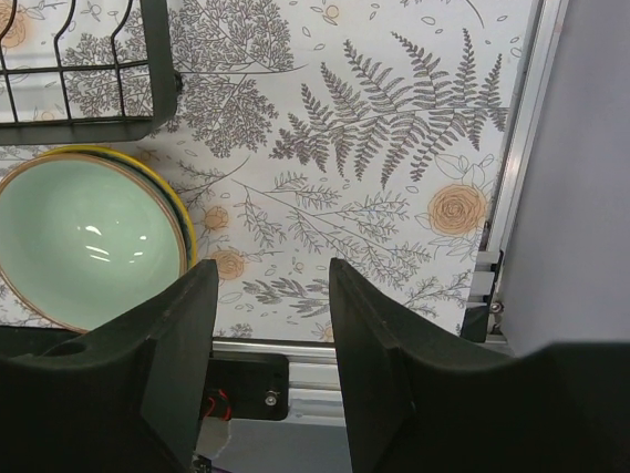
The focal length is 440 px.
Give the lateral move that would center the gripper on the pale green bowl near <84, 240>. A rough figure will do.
13 cm left

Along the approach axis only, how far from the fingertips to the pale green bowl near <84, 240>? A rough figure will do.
9 cm

